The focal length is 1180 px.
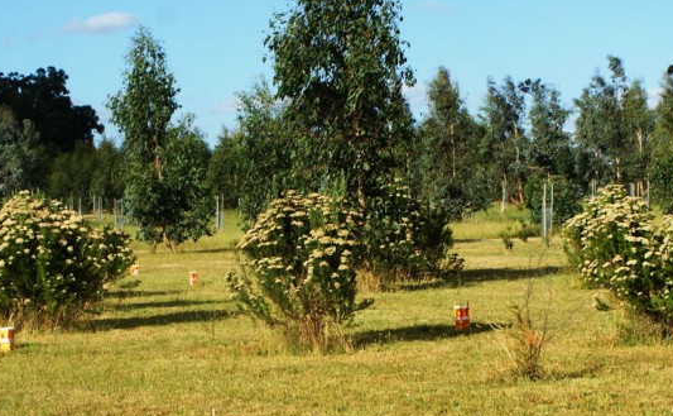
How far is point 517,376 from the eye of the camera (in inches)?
466

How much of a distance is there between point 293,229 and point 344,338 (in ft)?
4.89

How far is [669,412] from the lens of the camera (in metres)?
9.99

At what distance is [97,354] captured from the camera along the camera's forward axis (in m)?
14.7

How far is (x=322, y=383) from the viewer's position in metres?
11.8

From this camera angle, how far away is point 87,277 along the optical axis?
57.6 feet

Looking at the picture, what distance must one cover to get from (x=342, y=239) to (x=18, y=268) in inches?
215

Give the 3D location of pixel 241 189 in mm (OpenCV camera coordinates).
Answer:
(-3440, -688, 42915)

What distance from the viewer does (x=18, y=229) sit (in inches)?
664

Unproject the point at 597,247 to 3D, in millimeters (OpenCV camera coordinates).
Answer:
(3424, 513, 15507)

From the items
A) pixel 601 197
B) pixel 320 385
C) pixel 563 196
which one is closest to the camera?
pixel 320 385

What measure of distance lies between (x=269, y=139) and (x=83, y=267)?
22.8m

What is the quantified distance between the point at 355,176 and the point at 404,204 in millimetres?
1746

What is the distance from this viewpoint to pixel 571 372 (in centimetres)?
1220

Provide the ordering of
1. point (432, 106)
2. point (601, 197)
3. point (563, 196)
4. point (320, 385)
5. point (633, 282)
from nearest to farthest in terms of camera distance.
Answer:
point (320, 385), point (633, 282), point (601, 197), point (563, 196), point (432, 106)

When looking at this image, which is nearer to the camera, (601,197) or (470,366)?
(470,366)

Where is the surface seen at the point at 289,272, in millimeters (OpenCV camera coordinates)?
(-570, 786, 14431)

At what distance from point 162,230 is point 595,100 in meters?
27.9

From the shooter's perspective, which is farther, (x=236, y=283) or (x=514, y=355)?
(x=236, y=283)

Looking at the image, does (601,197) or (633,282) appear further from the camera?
(601,197)

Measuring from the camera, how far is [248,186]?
4054 centimetres

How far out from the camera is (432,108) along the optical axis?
215 feet

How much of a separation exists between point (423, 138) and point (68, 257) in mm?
44539
